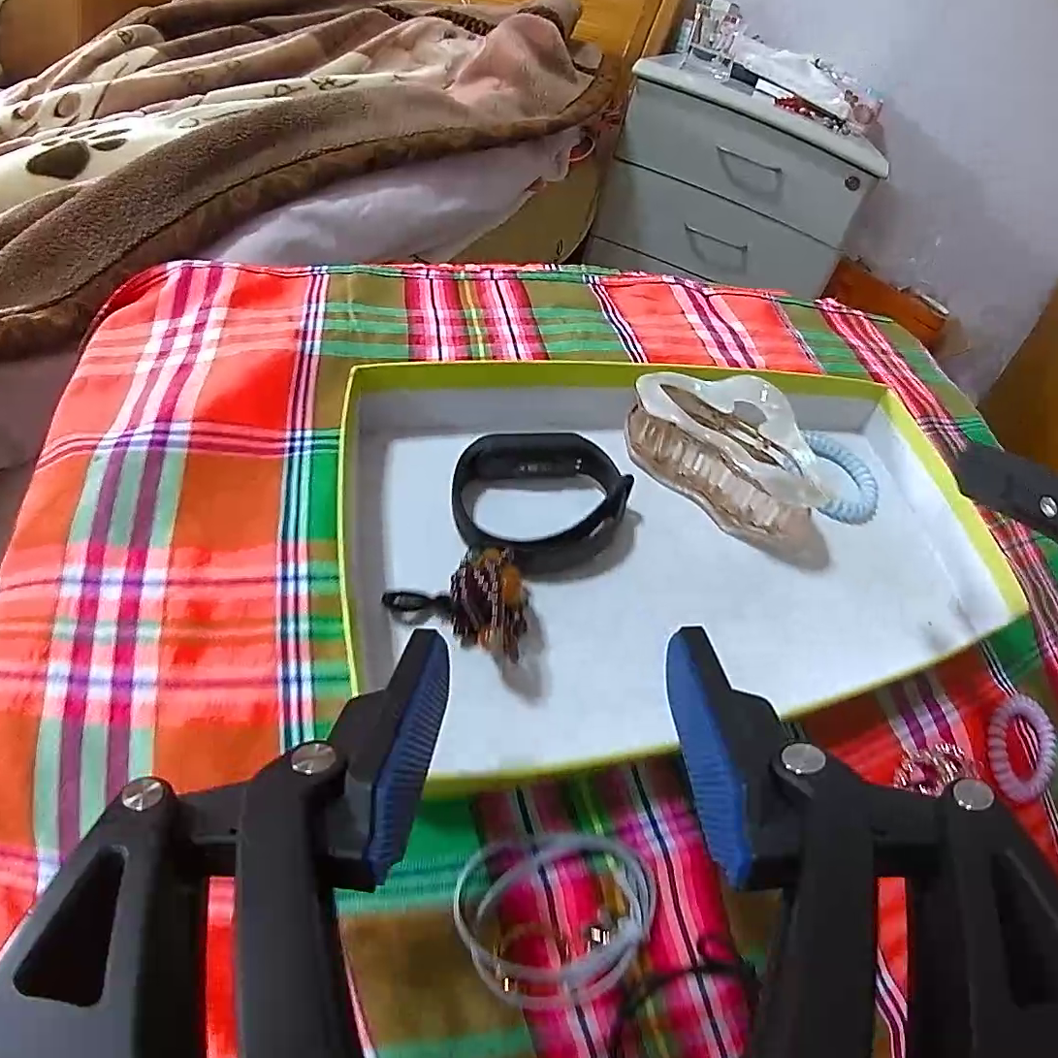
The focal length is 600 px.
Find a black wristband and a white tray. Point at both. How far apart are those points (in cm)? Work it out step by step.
Black wristband: pixel (544, 455), depth ≈ 22.3 cm
White tray: pixel (883, 599), depth ≈ 23.4 cm
Offset across the image ≈ 16.2 cm
Depth offset = 23.4 − 22.3 = 1.1 cm
Straight-line distance = √(offset across the image² + depth offset²) = √(16.2² + 1.1²) = 16.2 cm
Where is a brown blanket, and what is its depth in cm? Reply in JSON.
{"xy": [210, 109], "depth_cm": 55.2}
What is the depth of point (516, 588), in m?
0.17
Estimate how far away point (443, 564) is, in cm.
20.0
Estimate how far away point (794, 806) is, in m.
0.07
